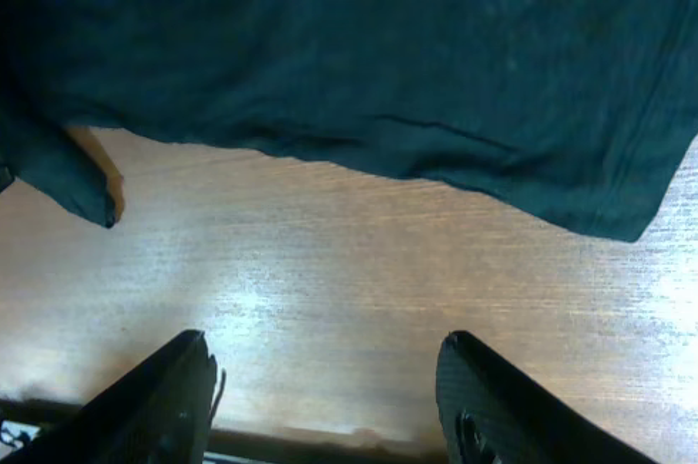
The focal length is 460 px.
> Does the dark green fabric at x=533, y=101 lie left or right of the jaws?
Right
> If the hand keeps moving straight where it points, how far until the fingertips are level with the dark green fabric at x=533, y=101? A rough figure will do.
146 mm
> Gripper frame: the dark green fabric at x=533, y=101's up/down offset from the tool axis? A rough figure will do.
48 mm up
